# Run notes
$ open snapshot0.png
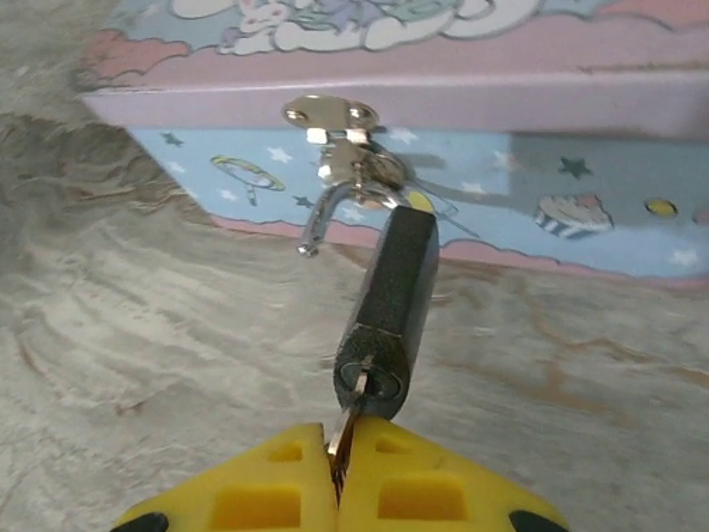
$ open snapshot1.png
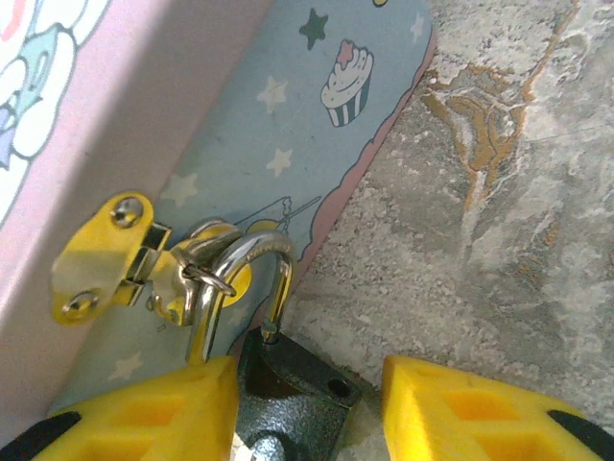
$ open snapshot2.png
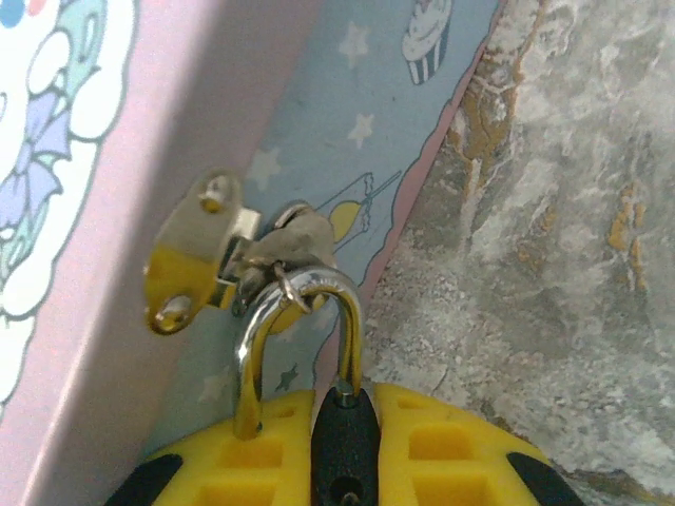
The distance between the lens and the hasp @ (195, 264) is 2.0 in.
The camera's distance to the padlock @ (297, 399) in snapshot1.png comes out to 3.4 in.
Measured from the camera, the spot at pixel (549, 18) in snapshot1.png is 3.6 in away.
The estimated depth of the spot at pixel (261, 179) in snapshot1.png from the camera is 3.2 in.
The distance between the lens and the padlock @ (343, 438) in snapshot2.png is 2.9 in.
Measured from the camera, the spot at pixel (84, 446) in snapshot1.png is 2.2 in away.
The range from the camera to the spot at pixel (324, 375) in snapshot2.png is 4.0 in.
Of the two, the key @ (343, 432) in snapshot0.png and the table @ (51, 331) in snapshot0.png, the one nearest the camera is the key.
